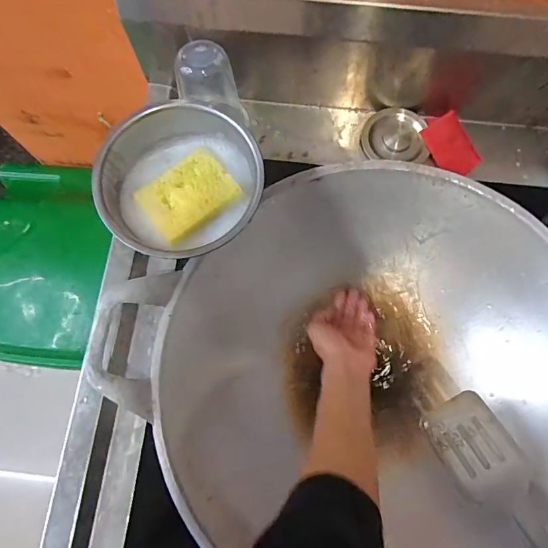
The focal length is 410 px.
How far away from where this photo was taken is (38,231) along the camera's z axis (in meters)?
0.778

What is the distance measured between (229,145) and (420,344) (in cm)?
38.0

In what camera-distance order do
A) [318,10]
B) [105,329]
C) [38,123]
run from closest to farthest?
[105,329], [318,10], [38,123]

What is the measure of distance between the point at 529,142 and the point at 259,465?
0.540 metres

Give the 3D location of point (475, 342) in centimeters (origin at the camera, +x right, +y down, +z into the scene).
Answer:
(28.0, 9.4, 56.4)

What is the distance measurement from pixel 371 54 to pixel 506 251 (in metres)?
0.300

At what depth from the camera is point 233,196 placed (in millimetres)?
454

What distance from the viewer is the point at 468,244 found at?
1.765 ft

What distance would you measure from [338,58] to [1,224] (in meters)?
0.672

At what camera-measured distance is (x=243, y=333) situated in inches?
20.89

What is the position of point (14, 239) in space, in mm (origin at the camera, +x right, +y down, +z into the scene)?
(-486, -64, 760)

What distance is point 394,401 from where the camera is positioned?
0.585 metres

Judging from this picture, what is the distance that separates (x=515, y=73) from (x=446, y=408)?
38.6cm

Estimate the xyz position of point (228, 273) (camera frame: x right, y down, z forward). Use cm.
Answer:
(-5.8, 0.0, 51.7)

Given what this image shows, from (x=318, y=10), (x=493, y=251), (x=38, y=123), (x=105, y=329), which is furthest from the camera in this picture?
(x=38, y=123)

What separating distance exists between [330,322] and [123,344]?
0.273m

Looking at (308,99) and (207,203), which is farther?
(308,99)

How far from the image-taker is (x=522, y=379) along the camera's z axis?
52.2cm

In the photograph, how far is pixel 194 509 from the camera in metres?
0.424

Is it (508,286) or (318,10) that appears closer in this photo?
(318,10)

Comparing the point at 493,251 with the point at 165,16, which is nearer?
the point at 165,16

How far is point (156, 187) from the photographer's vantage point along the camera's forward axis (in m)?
0.463

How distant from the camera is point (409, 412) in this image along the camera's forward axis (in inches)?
22.57
